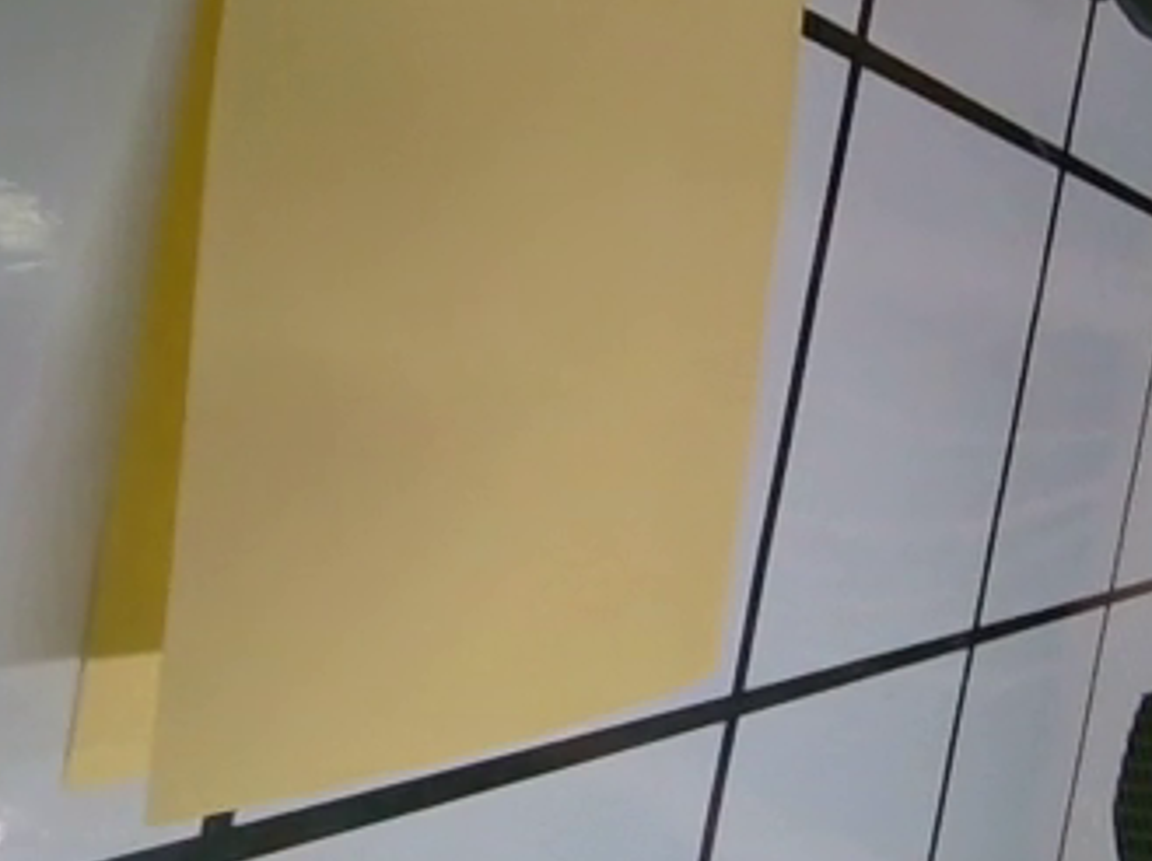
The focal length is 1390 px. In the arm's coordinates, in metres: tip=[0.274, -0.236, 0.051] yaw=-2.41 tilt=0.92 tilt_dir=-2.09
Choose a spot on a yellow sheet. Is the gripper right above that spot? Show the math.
Yellow sheet: pixel (484, 176)
Spot straight below the gripper: (141, 580)
Offset right in the picture ≈ 0.045 m
Offset up in the picture ≈ 0.031 m
Picture right, in the arm's axes = (cos(yaw), sin(yaw)) = (cos(-2.41), sin(-2.41)) = (-0.744, -0.668)
Picture up, in the arm's axes = (-sin(yaw), cos(yaw)) = (0.668, -0.744)
Move = offset right * picture right + offset up * picture up = 0.045 * (-0.744, -0.668) + 0.031 * (0.668, -0.744) = (-0.013, -0.053) m
Goal = tip + move = (0.274, -0.236) + (-0.013, -0.053) = (0.261, -0.289) m
Distance to move = sqrt((-0.013)^2 + (-0.053)^2) = 0.055 m
Lined up (within 0.02 m)? 0.055 >= 0.02, so no
